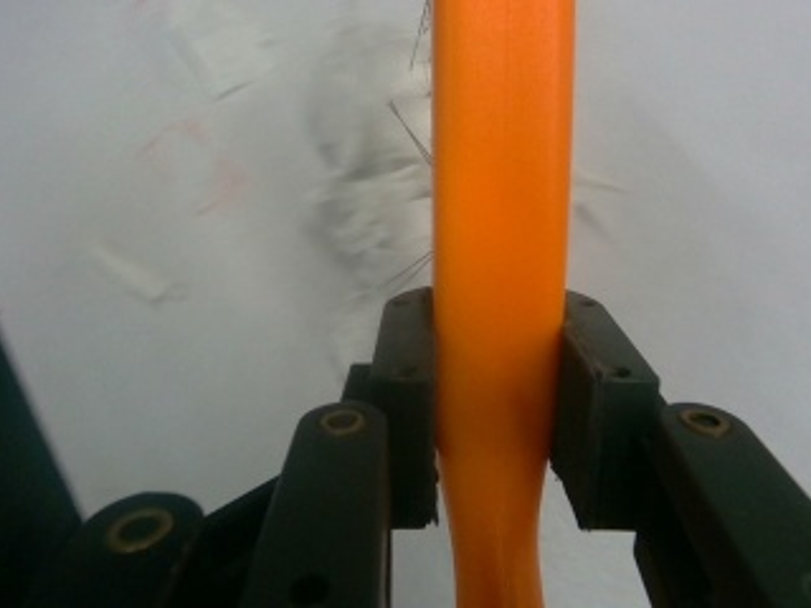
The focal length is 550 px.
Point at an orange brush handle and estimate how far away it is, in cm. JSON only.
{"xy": [503, 39], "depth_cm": 8.1}
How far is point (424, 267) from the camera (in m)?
0.225
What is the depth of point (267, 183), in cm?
23.4
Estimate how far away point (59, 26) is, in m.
0.255
